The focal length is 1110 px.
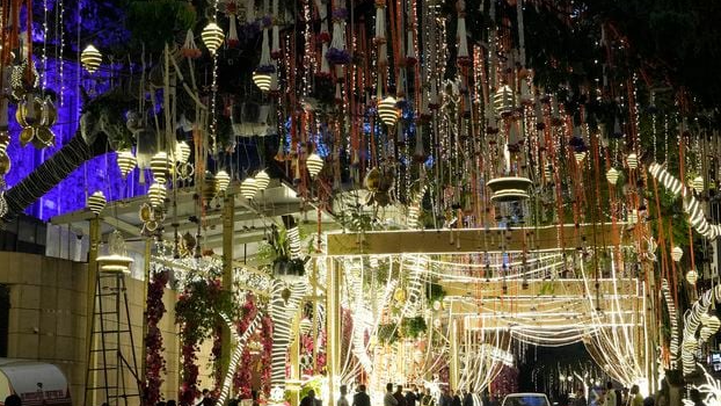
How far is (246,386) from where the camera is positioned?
71.2 ft

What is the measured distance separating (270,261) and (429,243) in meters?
4.35

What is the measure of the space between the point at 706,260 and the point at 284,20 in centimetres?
2070

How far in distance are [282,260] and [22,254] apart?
181 inches

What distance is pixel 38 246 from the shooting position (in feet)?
75.8

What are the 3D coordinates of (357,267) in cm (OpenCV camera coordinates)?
(-7, 158, 2721)

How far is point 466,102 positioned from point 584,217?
1272 cm

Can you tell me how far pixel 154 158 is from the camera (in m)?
12.1

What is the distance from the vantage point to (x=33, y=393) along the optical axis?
15545mm

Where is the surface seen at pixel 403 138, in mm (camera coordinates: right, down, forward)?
(679, -1005, 17304)

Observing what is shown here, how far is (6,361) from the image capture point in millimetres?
16187

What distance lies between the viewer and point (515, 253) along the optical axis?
85.2 ft

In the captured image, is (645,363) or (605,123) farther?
(645,363)

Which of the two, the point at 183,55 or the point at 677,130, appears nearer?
the point at 183,55

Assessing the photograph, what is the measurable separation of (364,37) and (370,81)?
3712 millimetres

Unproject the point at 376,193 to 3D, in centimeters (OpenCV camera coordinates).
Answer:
(19, -12, 1322)

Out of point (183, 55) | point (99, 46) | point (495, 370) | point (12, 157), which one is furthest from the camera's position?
point (495, 370)

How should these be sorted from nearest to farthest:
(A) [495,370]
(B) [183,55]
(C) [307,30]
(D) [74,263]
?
(B) [183,55], (C) [307,30], (D) [74,263], (A) [495,370]

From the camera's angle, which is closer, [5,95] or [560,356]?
[5,95]

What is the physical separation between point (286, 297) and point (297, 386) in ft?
10.7

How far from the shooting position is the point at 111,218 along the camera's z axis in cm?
1996

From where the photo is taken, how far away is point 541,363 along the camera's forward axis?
66.3 m

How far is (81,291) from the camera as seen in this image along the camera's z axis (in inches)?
790
